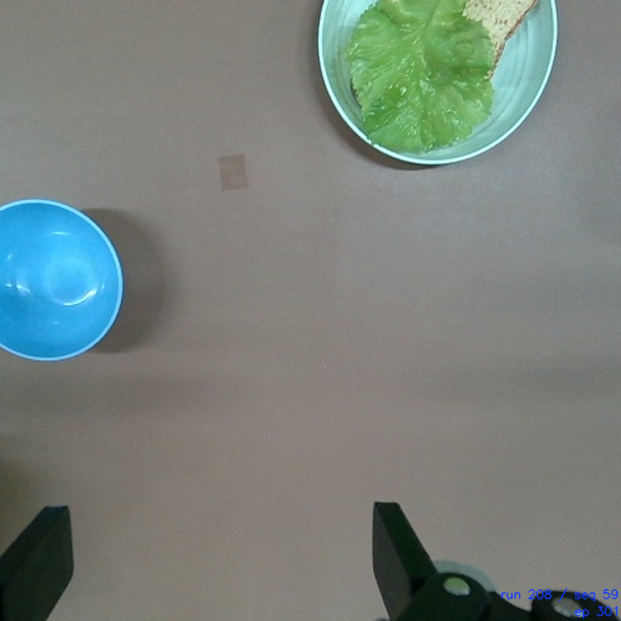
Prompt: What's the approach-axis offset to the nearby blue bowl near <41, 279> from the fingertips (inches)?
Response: 12.2in

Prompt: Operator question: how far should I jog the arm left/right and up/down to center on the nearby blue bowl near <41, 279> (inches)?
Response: 7.4in to the left and 2.9in up

